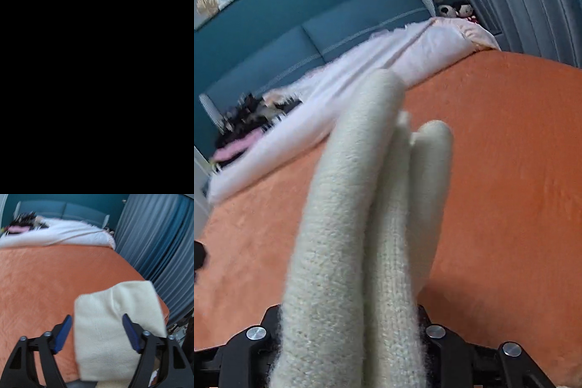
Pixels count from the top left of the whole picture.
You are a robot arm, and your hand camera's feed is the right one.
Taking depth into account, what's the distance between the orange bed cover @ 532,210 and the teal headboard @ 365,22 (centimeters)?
approximately 174.7 centimeters

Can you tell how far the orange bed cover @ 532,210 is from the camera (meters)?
approximately 0.396 meters

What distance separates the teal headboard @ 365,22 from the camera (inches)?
approximately 61.3 inches

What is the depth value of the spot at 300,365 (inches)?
approximately 2.4 inches

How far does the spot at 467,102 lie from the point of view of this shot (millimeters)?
approximately 803 millimeters

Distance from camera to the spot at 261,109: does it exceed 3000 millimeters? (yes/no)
no

